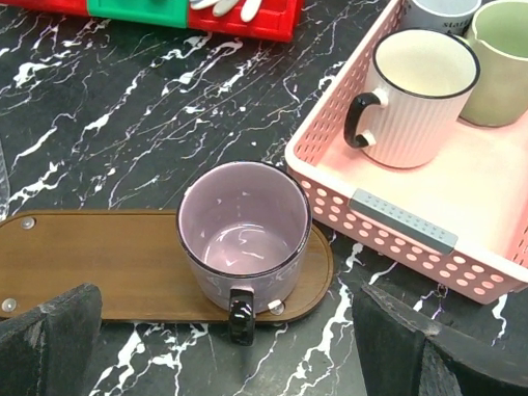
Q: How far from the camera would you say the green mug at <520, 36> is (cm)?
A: 42.2 centimeters
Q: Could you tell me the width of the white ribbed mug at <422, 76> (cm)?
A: 8.7 centimeters
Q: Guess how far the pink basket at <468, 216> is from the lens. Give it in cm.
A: 41.5 centimeters
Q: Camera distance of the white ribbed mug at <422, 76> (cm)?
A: 37.4 centimeters
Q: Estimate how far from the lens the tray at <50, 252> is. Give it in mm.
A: 385 millimeters
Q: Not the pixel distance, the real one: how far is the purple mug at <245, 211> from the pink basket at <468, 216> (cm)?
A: 21.3 centimeters
